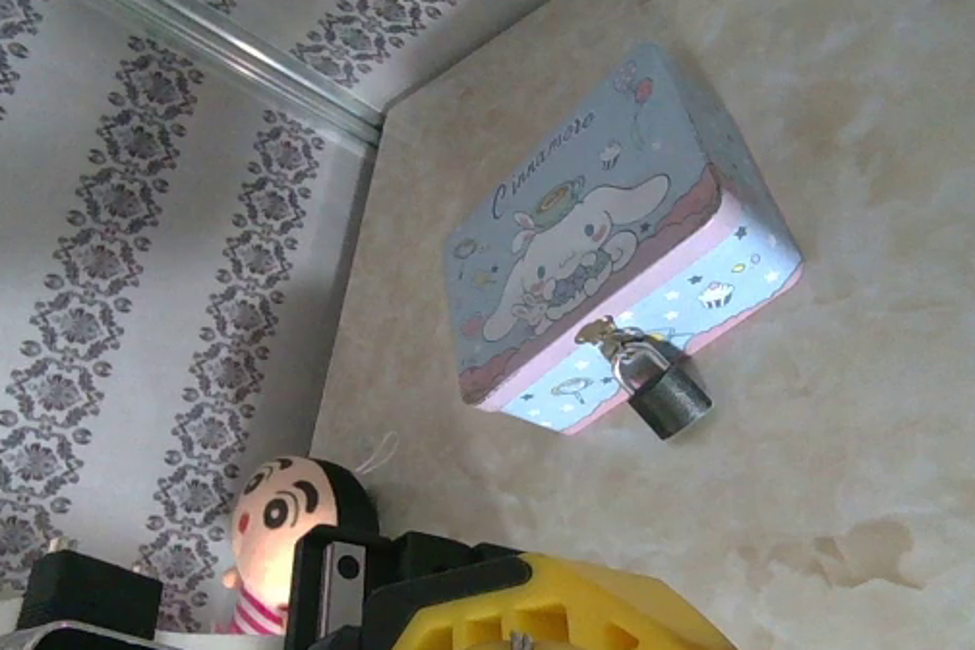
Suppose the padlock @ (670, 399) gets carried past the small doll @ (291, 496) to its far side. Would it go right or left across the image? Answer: left
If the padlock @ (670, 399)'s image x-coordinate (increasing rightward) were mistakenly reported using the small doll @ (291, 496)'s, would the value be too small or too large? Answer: too small
